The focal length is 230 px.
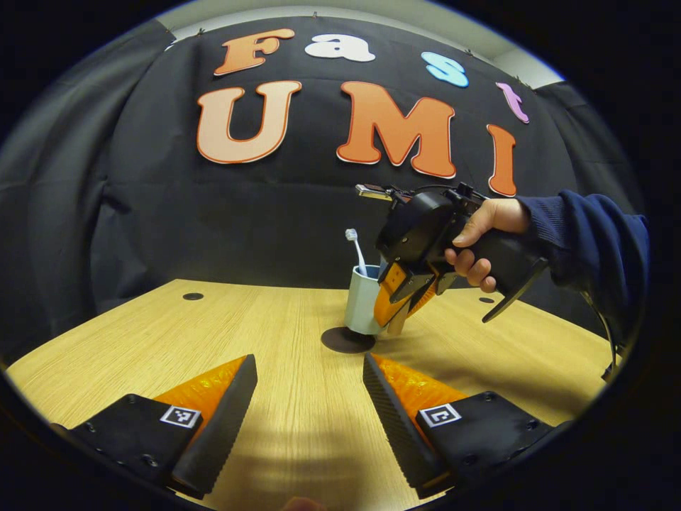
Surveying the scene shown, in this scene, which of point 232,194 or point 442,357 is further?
point 232,194

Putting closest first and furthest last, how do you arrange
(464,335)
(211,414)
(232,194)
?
(211,414) → (464,335) → (232,194)

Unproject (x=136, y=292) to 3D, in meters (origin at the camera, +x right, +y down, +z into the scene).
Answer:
(-0.639, 0.130, 0.493)

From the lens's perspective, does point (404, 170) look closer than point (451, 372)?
No

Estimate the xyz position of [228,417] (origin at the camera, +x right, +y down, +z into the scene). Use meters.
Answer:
(-0.050, 0.089, 0.072)

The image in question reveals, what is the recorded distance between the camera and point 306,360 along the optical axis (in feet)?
0.978

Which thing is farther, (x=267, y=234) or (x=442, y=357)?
(x=267, y=234)

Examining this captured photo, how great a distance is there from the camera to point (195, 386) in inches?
3.32

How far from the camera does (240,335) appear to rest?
0.343m

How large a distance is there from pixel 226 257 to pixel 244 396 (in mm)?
595

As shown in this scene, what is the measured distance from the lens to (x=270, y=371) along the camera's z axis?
0.259 m

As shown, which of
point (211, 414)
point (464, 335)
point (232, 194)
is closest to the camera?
point (211, 414)

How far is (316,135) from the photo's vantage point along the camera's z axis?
552 millimetres

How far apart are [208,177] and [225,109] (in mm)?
253

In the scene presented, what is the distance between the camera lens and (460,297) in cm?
67.5

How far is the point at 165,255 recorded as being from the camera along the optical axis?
0.564 m

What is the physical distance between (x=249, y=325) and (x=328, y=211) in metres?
0.399

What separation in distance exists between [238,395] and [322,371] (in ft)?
0.675

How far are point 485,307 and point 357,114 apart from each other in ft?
2.458

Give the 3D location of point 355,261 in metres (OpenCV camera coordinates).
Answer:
(0.046, 0.020, 0.673)

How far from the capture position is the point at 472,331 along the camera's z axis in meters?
0.417

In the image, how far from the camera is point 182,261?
590mm

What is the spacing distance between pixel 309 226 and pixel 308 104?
0.422 m
